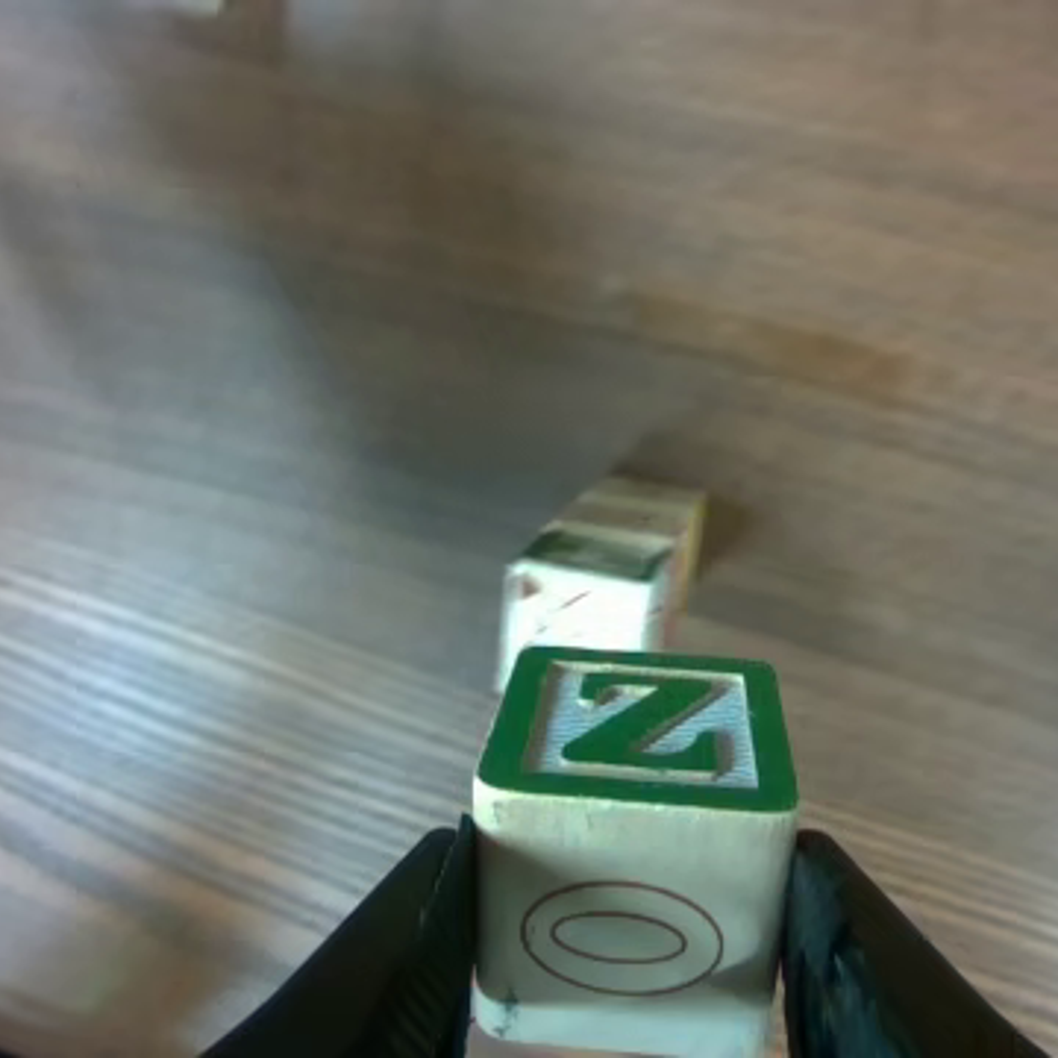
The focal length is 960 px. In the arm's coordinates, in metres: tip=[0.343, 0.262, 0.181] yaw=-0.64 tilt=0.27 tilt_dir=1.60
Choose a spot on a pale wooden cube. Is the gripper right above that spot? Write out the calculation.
Pale wooden cube: at (636, 780)
Spot straight below the gripper: (629, 877)
Offset right in the picture ≈ 0.001 m
Offset up in the picture ≈ 0.012 m
Picture right, in the arm's axes = (cos(yaw), sin(yaw)) = (cos(-0.64), sin(-0.64)) = (0.802, -0.597)
Picture up, in the arm's axes = (-sin(yaw), cos(yaw)) = (0.597, 0.802)
Move = offset right × picture right + offset up × picture up = 0.001 × (0.802, -0.597) + 0.012 × (0.597, 0.802) = (0.008, 0.009) m
New position = tip + move = (0.343, 0.262) + (0.008, 0.009) = (0.351, 0.271) m
Distance to move = √(0.008² + 0.009²) = 0.012 m
Lined up (within 0.02 m)? 0.012 < 0.02, so yes
